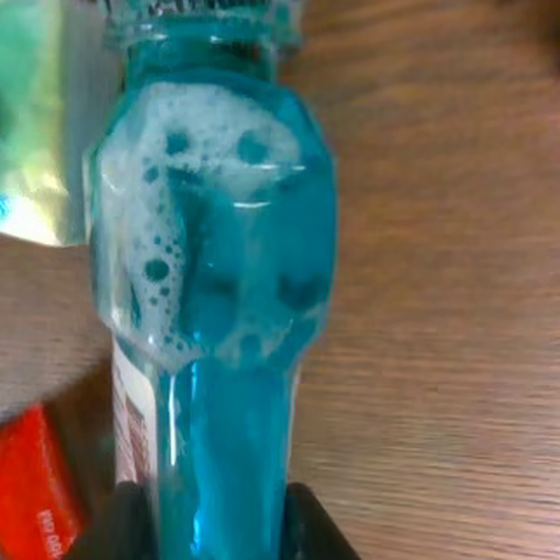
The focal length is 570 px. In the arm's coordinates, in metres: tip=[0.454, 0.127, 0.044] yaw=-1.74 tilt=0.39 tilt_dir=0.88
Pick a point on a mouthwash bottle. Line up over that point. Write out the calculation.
Mouthwash bottle: at (211, 211)
Where the gripper would land: (208, 512)
Gap right in the image ≈ 0.007 m
Gap up in the image ≈ 0.052 m
Image right, in the arm's axes = (cos(yaw), sin(yaw)) = (cos(-1.74), sin(-1.74)) = (-0.168, -0.986)
Image up, in the arm's axes = (-sin(yaw), cos(yaw)) = (0.986, -0.168)
Move = gap right × image right + gap up × image up = 0.007 × (-0.168, -0.986) + 0.052 × (0.986, -0.168) = (0.050, -0.016) m
Goal = tip + move = (0.454, 0.127) + (0.050, -0.016) = (0.504, 0.111) m
Distance to move = √(0.050² + (-0.016)²) = 0.052 m
Lined up already (within 0.02 m)? 0.052 ≥ 0.02, so no
